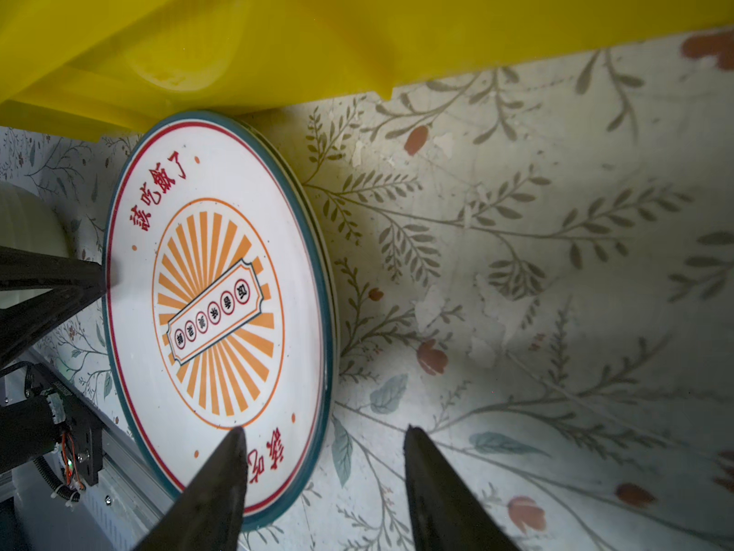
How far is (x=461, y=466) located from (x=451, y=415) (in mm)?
18

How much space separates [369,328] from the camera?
0.14 m

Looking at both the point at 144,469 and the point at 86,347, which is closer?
the point at 144,469

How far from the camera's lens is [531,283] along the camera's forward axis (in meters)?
0.11

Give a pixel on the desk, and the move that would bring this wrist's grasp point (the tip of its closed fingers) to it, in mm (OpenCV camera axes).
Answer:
(570, 286), offset (76, -46, 11)

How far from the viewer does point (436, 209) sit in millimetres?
121

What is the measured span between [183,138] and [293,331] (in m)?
0.11

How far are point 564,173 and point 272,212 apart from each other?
0.11 m

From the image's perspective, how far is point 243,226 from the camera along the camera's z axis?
0.15 metres

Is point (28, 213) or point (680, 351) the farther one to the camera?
point (28, 213)

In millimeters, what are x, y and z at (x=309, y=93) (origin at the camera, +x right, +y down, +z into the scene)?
(-25, -73, 129)

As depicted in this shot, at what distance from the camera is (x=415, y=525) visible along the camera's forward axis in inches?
3.50

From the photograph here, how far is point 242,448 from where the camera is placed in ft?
0.26

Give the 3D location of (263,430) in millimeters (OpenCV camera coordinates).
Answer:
(-52, 72, 150)

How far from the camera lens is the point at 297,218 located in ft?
0.37

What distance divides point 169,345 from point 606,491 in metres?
0.22

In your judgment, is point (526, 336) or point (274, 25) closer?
point (274, 25)

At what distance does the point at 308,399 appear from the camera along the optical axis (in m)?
0.13
